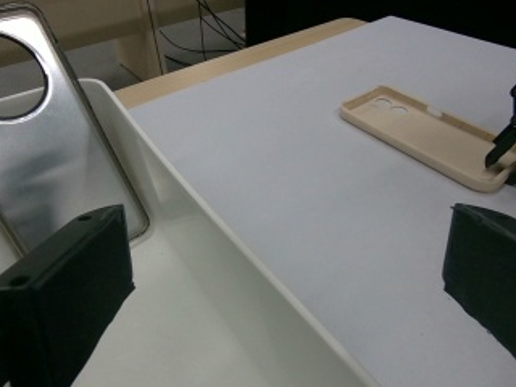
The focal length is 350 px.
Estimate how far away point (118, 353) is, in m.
0.20
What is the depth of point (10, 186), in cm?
21.2
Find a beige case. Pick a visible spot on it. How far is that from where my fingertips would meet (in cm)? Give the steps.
Where the fingertips would meet: pixel (289, 216), depth ≈ 11.4 cm
Beige case: pixel (436, 137), depth ≈ 34.4 cm
Forward = object depth - fingertip depth = 34.4 - 11.4 = 23.0 cm
Right of the fingertips ≈ 16.5 cm
Down from the fingertips ≈ -6.3 cm
Total distance = √(forward² + right² + down²) = √(23.0² + 16.5² + (-6.3)²) = 29.0 cm
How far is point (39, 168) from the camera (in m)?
0.22
